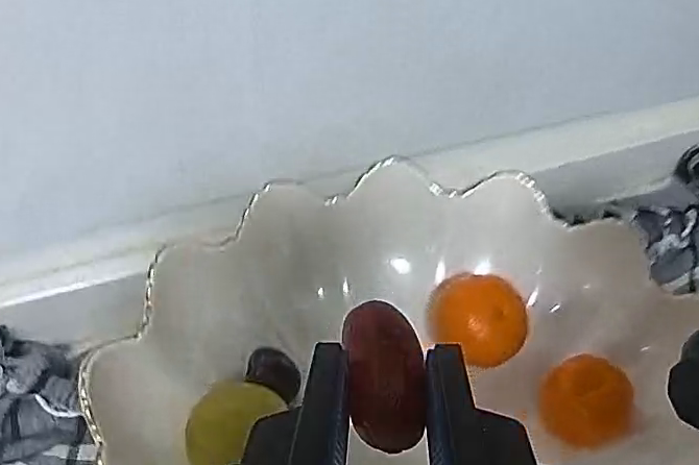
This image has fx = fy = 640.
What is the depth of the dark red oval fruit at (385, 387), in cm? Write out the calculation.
Actual size ≈ 3.2 cm
Opposite edges: (378, 300), (391, 452)
Apparent size = √((391 - 378)² + (452 - 300)²) = 153 px
Distance from the camera = focal length × actual size / apparent size = 640 × 3.2 / 153 = 13.4 cm
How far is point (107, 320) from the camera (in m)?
0.308
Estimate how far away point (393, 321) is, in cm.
13.2
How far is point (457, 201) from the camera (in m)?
0.331
